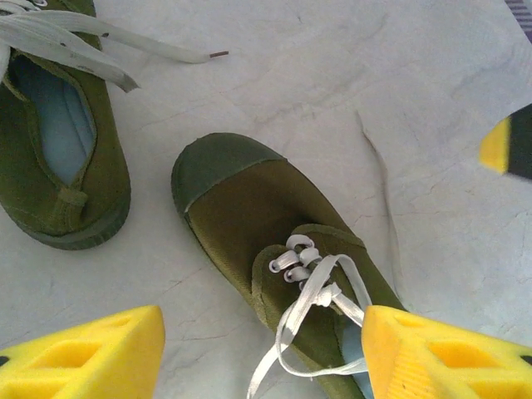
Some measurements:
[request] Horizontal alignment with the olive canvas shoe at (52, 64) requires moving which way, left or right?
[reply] left
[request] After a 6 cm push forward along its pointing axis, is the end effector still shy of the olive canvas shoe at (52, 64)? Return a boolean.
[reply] True
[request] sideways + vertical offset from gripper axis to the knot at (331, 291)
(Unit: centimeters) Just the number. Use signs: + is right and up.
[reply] 4.1, -6.0
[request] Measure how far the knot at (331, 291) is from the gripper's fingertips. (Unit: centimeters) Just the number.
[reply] 10.9
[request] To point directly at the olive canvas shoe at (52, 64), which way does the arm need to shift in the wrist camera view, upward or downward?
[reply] up
